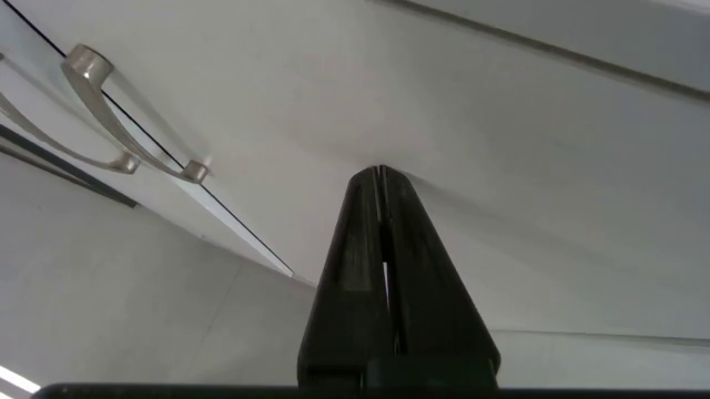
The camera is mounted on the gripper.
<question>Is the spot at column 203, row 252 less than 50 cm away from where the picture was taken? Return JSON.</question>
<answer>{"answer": false}</answer>
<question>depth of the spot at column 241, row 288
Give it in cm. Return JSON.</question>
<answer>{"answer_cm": 77.8}</answer>
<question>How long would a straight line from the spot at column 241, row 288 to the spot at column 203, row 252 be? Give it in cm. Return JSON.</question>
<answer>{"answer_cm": 12.4}</answer>
